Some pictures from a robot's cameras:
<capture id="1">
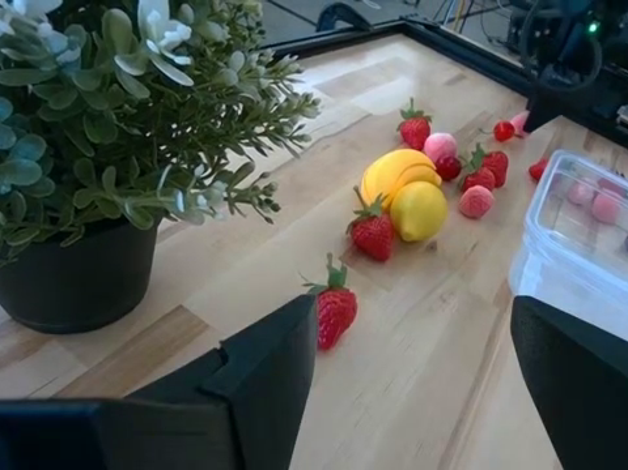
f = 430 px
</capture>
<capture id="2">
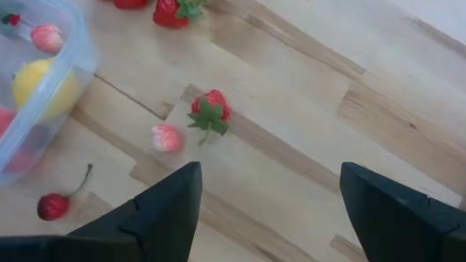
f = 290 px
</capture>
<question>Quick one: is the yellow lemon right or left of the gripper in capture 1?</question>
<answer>Right.</answer>
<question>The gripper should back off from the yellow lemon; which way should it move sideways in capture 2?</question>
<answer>Right.</answer>
